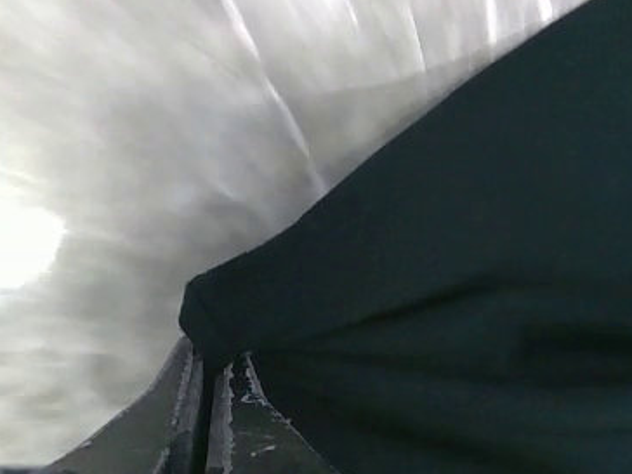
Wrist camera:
Is the point at (x=466, y=445) at less than 0.4 meters from the camera? Answer yes or no.
yes

Quick check: how far is the point at (x=269, y=171) from the point at (x=466, y=445)? (Unit: m)
0.113 meters

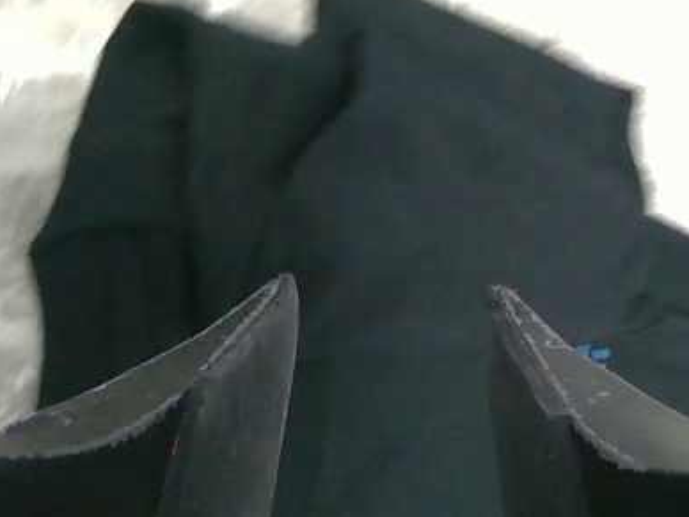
Is the point at (x=402, y=343) at less than 0.6 meters from the camera? Answer yes or no.
yes

Quick check: how far is the point at (x=402, y=343) from the point at (x=593, y=453)? (Unit: m)
0.209 meters

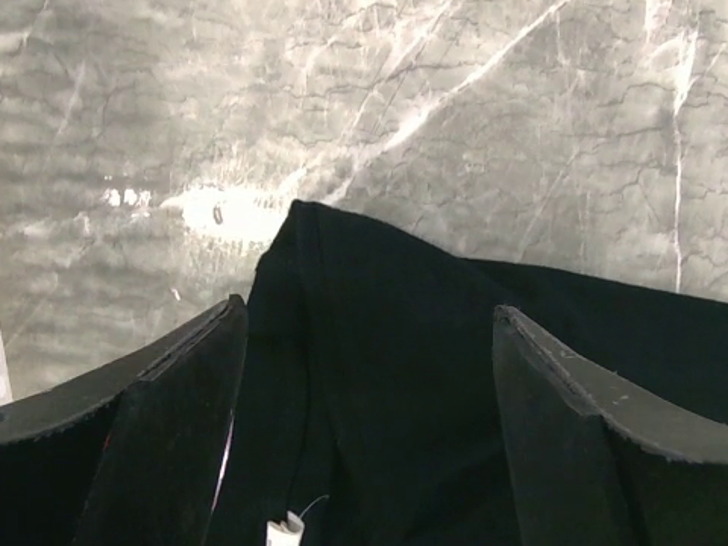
Is the point at (x=634, y=320) at less than 0.1 meters from the camera? Answer yes or no.
no

Quick check: how far is the point at (x=87, y=50) from the point at (x=634, y=320)? (Unit: m)
0.219 meters

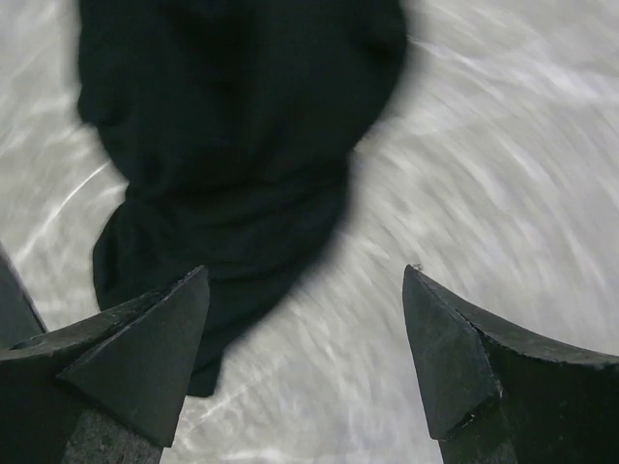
Is the point at (x=537, y=127) at less than 0.54 meters from the camera? Answer yes or no.
yes

Quick check: how far is the point at (x=177, y=120) from the point at (x=23, y=321)? (Unit: m)
0.231 meters

